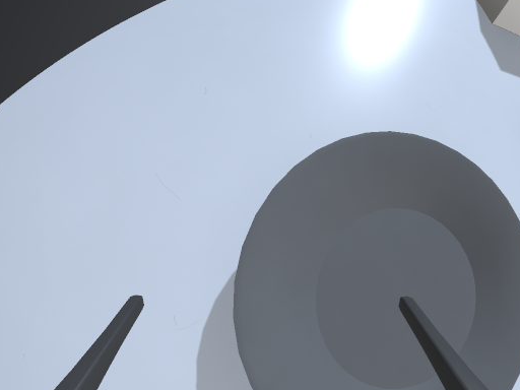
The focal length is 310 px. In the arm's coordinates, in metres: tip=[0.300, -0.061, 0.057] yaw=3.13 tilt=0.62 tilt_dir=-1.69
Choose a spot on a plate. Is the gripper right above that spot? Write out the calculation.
Plate: at (355, 274)
Spot straight below the gripper: (266, 308)
Offset right in the image: about 0.038 m
Offset up in the image: about 0.013 m
Image right, in the arm's axes = (cos(yaw), sin(yaw)) = (cos(3.13), sin(3.13)) = (-1.000, 0.012)
Image up, in the arm's axes = (-sin(yaw), cos(yaw)) = (-0.012, -1.000)
Move = offset right * image right + offset up * image up = 0.038 * (-1.000, 0.012) + 0.013 * (-0.012, -1.000) = (-0.038, -0.013) m
Target = tip + move = (0.300, -0.061) + (-0.038, -0.013) = (0.262, -0.074) m
Length of the move = sqrt((-0.038)^2 + (-0.013)^2) = 0.040 m
Lined up (within 0.02 m)? 0.040 >= 0.02, so no
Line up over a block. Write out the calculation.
Block: at (509, 2)
Spot straight below the gripper: (266, 308)
Offset right in the image: about 0.223 m
Offset up in the image: about 0.240 m
Image right, in the arm's axes = (cos(yaw), sin(yaw)) = (cos(3.13), sin(3.13)) = (-1.000, 0.012)
Image up, in the arm's axes = (-sin(yaw), cos(yaw)) = (-0.012, -1.000)
Move = offset right * image right + offset up * image up = 0.223 * (-1.000, 0.012) + 0.240 * (-0.012, -1.000) = (-0.226, -0.237) m
Target = tip + move = (0.300, -0.061) + (-0.226, -0.237) = (0.074, -0.298) m
Length of the move = sqrt((-0.226)^2 + (-0.237)^2) = 0.327 m
Lined up to begin with (within 0.02 m)? 0.327 >= 0.02, so no
